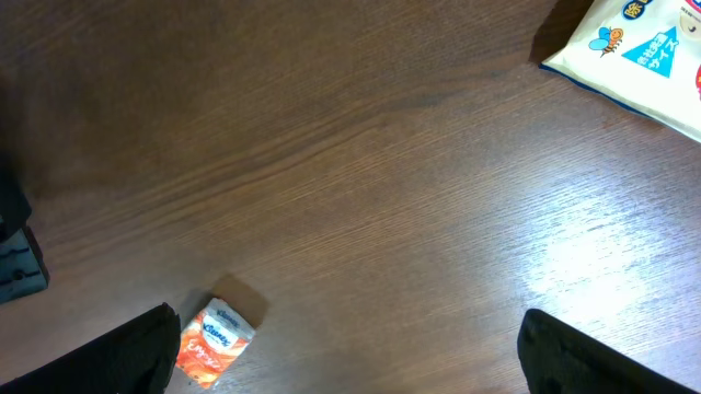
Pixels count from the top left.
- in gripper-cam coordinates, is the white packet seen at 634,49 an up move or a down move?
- up
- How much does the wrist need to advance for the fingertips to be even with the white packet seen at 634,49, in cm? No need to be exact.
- about 19 cm
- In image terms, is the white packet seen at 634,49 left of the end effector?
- no
